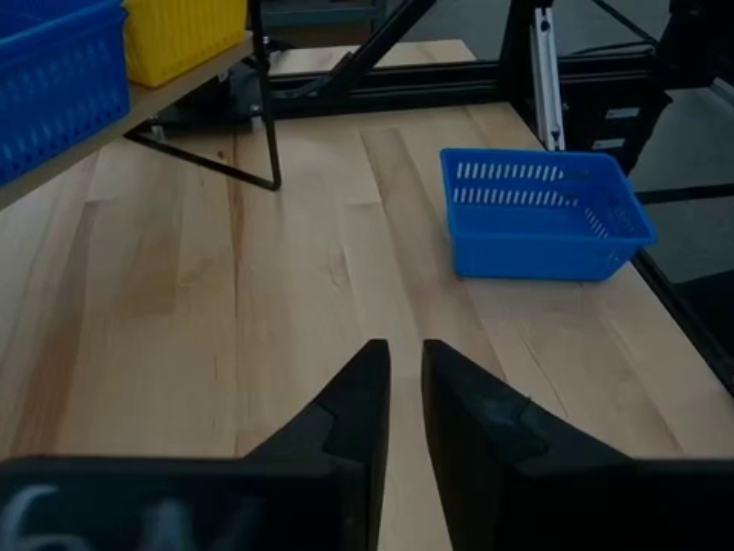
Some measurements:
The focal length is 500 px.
How far away from the viewer does pixel x=124, y=320 sit in centimetres?
37.0
Estimate how far from the lens pixel x=728, y=150 is. Answer in centimetres.
206.2
i need the depth for pixel x=514, y=268
Answer in centimetres.
39.3
Work out which of pixel x=277, y=262 and pixel x=618, y=403 is closer to the camera.
pixel x=618, y=403
Camera-to-pixel x=184, y=403 range in centimetres?
32.5
